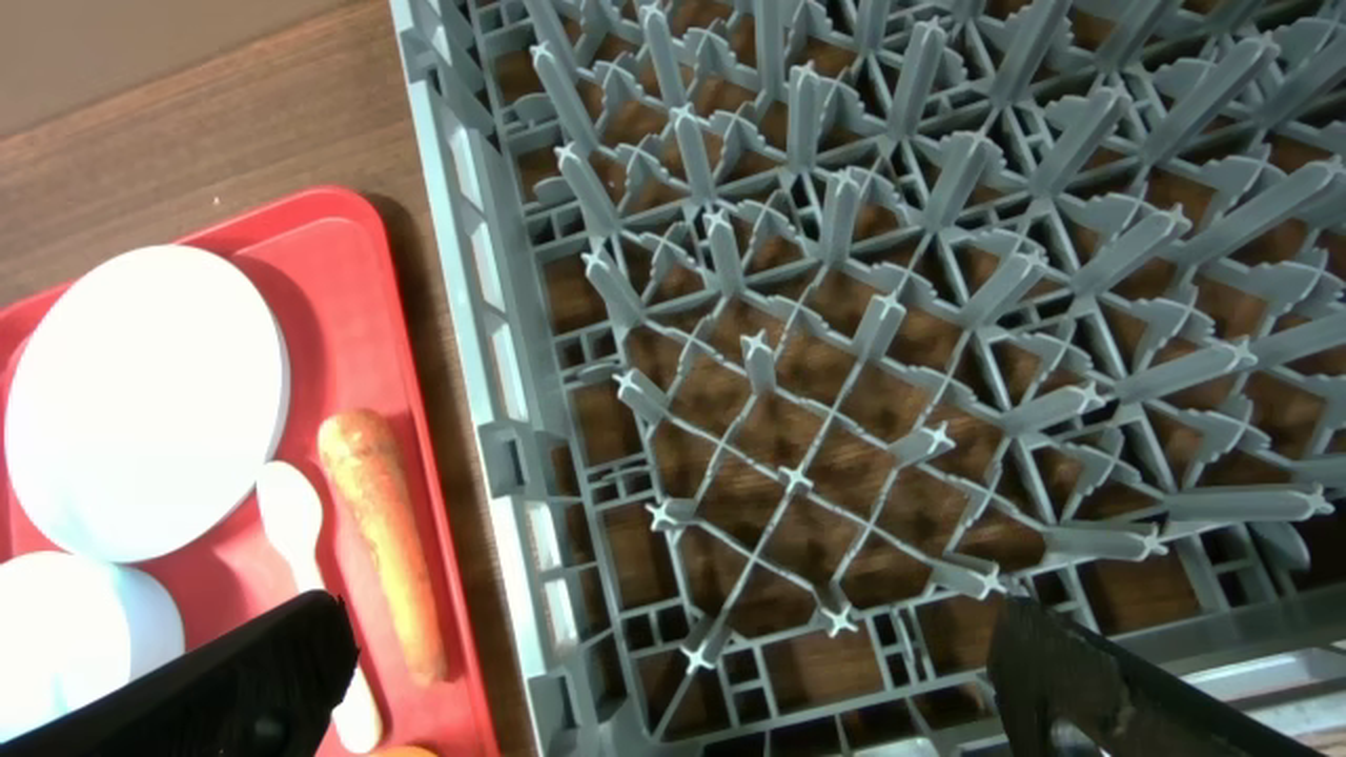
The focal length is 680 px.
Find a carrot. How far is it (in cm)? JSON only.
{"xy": [358, 444], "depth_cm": 34.2}
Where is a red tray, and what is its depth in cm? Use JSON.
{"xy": [306, 244], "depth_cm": 41.1}
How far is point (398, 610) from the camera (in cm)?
33.9
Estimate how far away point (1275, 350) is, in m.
0.285
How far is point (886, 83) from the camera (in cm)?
35.7
